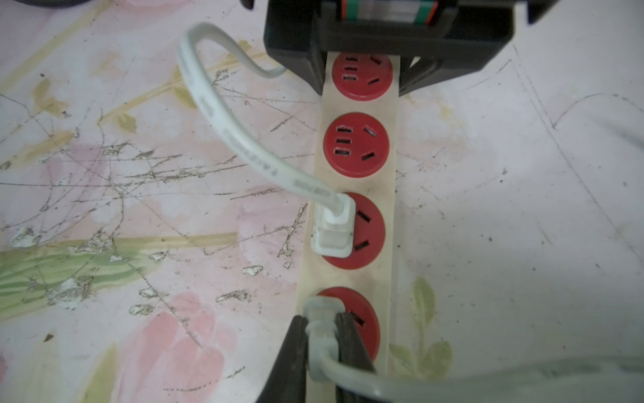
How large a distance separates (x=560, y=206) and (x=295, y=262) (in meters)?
0.179

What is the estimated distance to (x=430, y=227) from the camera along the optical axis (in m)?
0.149

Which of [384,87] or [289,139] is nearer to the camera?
[384,87]

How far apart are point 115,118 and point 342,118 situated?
183 mm

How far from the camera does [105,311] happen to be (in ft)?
0.477

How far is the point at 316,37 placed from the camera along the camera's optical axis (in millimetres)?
99

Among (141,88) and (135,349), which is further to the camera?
(141,88)

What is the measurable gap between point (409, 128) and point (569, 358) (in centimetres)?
15.8

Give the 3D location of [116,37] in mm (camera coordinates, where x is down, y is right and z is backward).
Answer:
(-132, -179, -199)

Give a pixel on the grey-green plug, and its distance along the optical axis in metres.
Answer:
(320, 309), 0.096 metres

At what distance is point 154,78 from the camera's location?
0.188 m

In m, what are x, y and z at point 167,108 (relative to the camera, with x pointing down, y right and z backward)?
(-0.067, -0.121, -0.181)

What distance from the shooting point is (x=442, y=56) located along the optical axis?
0.308 ft

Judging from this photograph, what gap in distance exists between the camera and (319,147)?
13.4cm

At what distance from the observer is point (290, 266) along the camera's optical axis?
147 mm

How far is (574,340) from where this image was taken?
131 mm

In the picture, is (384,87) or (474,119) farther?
(474,119)

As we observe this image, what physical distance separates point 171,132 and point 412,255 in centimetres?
19.5
